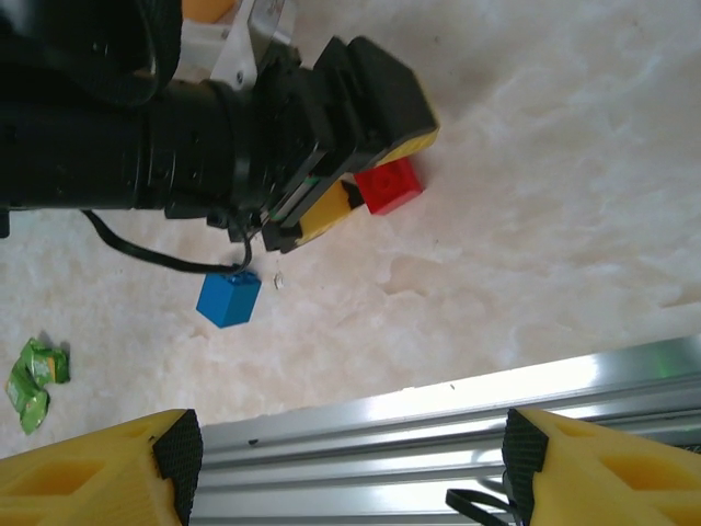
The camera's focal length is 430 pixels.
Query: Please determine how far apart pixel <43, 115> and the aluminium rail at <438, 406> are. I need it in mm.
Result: approx 257 mm
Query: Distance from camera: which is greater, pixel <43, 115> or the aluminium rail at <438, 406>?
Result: It would be the aluminium rail at <438, 406>.
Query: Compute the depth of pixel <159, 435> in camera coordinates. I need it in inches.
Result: Around 3.0 in.
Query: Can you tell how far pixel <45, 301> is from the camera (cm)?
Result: Depth: 54.2 cm.
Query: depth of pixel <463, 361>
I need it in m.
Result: It's 0.273 m away.
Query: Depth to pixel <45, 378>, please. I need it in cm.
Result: Around 51.9 cm.
